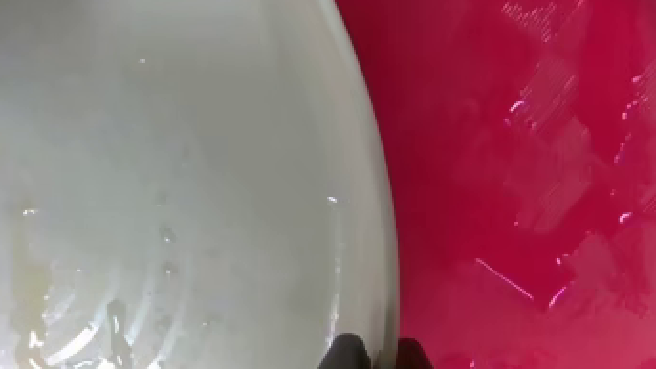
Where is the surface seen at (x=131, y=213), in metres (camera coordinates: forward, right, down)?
(0.113, -0.034, 0.005)

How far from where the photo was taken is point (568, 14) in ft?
0.281

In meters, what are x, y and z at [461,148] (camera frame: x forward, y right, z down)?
(0.097, 0.021, -0.006)

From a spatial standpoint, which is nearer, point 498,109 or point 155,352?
point 498,109

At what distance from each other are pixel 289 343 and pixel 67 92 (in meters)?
0.058

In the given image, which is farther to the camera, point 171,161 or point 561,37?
point 171,161

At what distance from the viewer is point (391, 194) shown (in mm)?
102

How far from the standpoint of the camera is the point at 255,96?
0.099 metres

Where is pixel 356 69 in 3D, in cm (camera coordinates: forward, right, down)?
(9.6, 0.5, -1.8)

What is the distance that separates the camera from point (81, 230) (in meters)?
0.117

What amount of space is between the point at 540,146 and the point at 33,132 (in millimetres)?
87

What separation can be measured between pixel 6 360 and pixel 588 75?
12.3 centimetres

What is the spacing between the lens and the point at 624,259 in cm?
9.5

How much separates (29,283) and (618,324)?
10.7 centimetres

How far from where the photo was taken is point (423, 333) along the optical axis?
10.9cm

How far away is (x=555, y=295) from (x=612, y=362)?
15mm

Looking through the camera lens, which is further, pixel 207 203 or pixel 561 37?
pixel 207 203

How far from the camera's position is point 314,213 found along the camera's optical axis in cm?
10.3

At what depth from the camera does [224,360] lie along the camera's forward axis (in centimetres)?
11.7

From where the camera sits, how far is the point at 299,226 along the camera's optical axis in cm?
10.5
